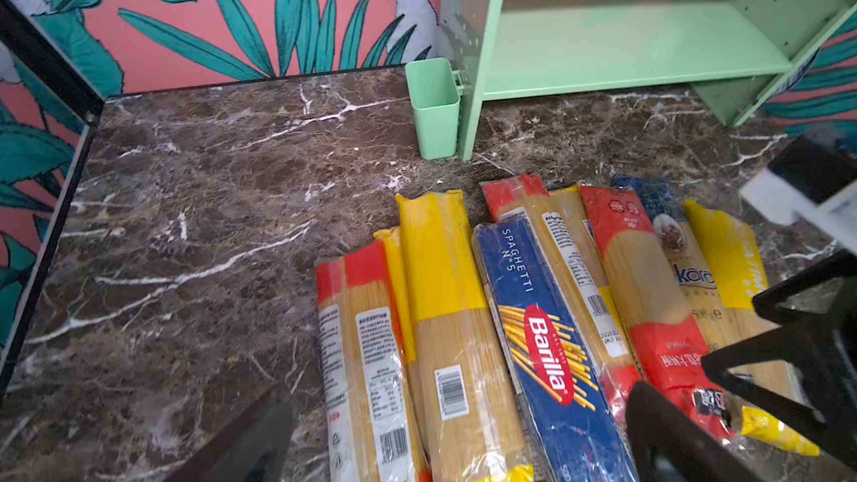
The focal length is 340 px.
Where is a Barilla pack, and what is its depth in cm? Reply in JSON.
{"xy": [569, 416], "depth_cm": 28.6}
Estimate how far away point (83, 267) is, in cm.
38.6
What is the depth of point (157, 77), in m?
0.55
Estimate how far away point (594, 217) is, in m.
0.43
